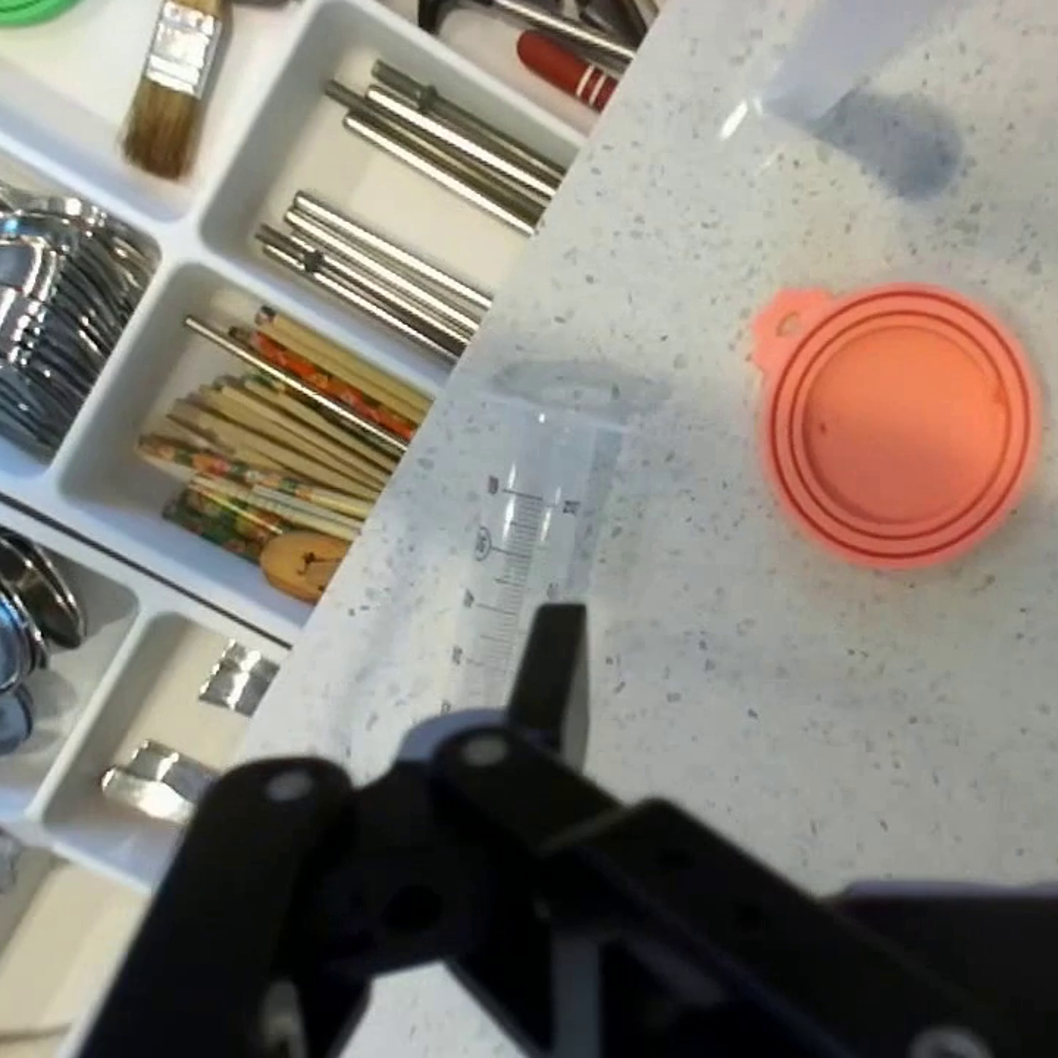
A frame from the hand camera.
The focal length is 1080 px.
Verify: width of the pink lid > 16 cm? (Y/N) N.
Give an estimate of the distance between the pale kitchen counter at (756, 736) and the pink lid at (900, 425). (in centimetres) 11.5 cm.
